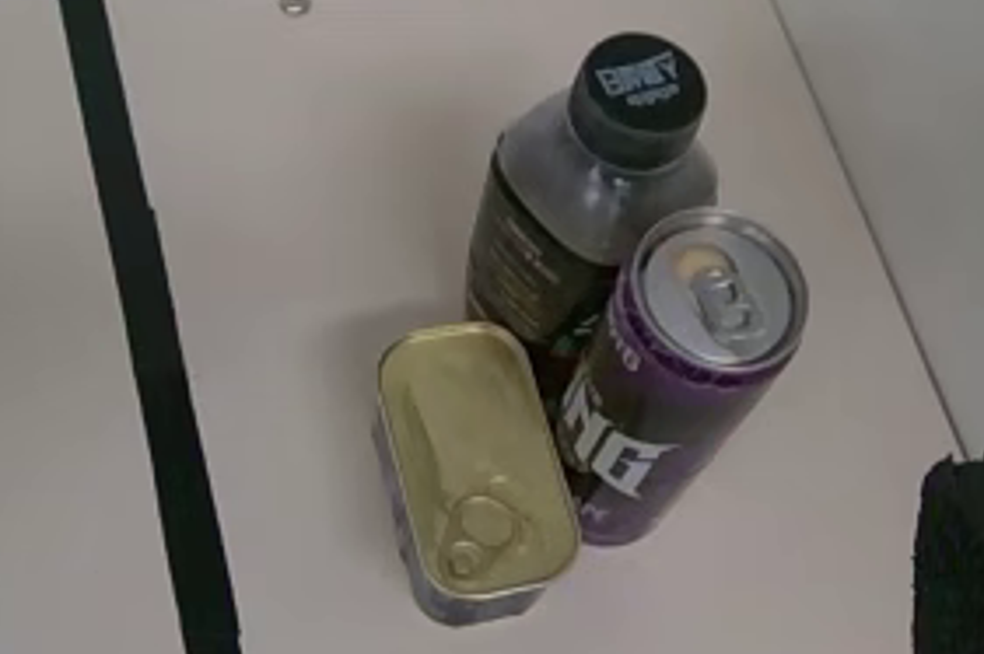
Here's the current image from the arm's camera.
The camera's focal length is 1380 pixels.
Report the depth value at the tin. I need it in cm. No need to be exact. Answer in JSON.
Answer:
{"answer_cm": 48}
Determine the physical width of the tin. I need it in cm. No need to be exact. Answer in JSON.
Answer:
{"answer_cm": 6}
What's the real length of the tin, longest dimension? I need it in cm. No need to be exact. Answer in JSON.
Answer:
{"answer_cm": 10}
